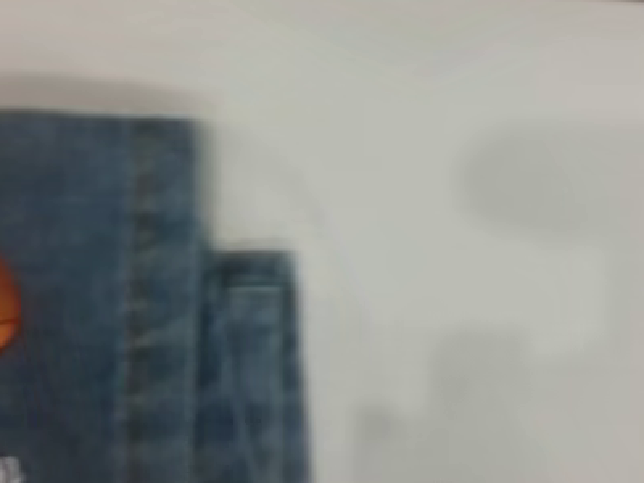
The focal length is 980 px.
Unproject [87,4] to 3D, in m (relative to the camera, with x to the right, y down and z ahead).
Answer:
(-0.069, -0.070, 0.296)

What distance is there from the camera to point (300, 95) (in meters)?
0.29

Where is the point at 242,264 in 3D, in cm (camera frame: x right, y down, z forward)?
(-2.4, 0.7, 28.9)

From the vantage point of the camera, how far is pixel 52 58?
295 mm

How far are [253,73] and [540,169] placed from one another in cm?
8.9

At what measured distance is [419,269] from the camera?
288 millimetres

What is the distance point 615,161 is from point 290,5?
0.347 feet

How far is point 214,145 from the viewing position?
0.958 feet

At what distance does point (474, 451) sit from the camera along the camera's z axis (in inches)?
11.21

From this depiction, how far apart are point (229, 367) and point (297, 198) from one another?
54mm

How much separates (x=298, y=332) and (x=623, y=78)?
0.12m

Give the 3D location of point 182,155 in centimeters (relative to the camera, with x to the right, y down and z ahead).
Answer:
(-4.1, -2.5, 29.1)

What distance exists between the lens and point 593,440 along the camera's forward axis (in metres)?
0.28

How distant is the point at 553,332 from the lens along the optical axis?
0.29 metres

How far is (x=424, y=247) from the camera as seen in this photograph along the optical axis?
28.8 centimetres

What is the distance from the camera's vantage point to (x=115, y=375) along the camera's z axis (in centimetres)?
27.5

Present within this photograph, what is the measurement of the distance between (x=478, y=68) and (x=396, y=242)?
0.185 feet
